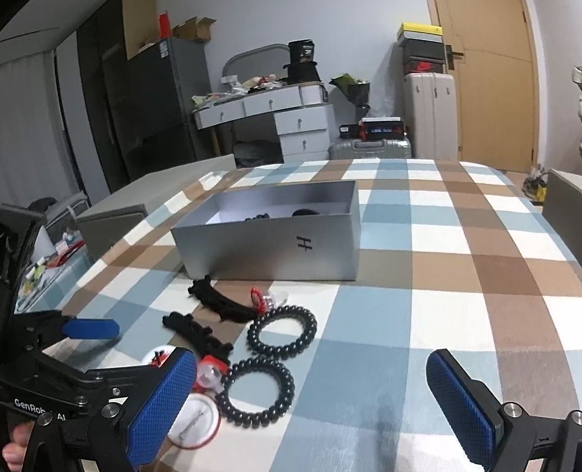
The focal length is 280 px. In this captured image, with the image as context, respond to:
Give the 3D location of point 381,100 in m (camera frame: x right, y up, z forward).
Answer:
(0.664, 1.067, 1.873)

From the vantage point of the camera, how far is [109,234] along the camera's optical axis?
1.974 feet

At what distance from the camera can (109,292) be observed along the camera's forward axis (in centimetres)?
30.7

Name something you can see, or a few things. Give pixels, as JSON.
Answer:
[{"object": "black spiral hair ties", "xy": [259, 394]}]

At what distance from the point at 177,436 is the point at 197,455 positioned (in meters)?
0.019

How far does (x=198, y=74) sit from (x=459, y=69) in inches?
80.99

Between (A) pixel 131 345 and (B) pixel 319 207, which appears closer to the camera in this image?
(A) pixel 131 345

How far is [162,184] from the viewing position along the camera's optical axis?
630mm

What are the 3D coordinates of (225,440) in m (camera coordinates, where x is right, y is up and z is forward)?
(-0.041, -0.117, 0.126)

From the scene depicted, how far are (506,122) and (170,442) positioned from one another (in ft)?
8.354

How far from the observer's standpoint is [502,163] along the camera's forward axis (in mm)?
1749

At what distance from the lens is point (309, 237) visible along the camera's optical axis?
0.749 ft

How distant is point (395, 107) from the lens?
6.123 ft

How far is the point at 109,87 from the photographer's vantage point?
6.238ft

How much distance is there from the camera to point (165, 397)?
7.7 centimetres

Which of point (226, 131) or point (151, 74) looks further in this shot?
point (226, 131)

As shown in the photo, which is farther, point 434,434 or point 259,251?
point 259,251

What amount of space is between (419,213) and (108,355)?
394 mm
